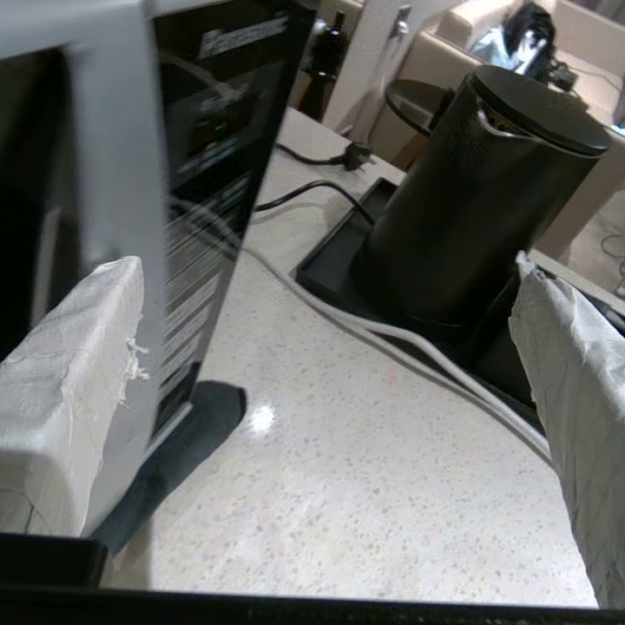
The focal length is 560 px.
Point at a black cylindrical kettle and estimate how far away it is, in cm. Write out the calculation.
Pixel: (479, 192)
Edges: (410, 317), (551, 88)
Span in pixels = sqrt((551 - 410)**2 + (317 - 88)**2) = 269 px
Physical span ~ 21.6 cm
Depth = focal length * physical span / span in pixels = 560 * 21.6 / 269 = 45.0 cm
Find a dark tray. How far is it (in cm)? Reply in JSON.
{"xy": [340, 261], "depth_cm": 53.7}
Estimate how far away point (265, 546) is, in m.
0.319
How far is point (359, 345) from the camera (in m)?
0.461
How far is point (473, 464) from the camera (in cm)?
40.8
